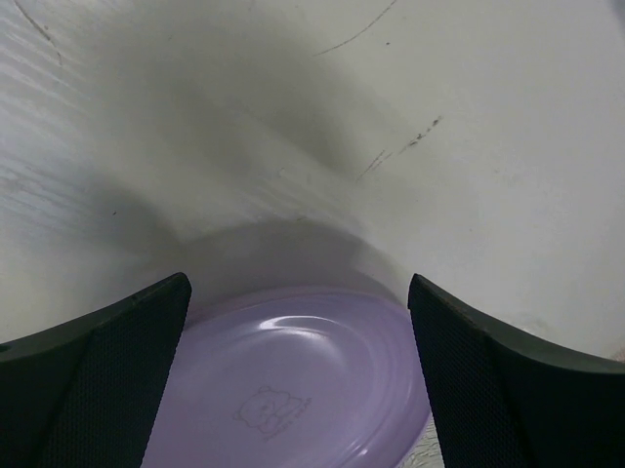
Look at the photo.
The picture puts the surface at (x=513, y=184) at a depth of 20.7 cm.
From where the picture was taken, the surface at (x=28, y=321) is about 14.7 cm away.
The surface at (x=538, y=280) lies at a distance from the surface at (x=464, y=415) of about 20.0 cm.
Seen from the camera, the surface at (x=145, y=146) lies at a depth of 13.5 cm.
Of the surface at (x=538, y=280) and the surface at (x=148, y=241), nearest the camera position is the surface at (x=148, y=241).
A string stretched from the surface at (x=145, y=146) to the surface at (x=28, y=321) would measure 8.4 cm.
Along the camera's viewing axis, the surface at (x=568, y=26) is 17.3 cm out.
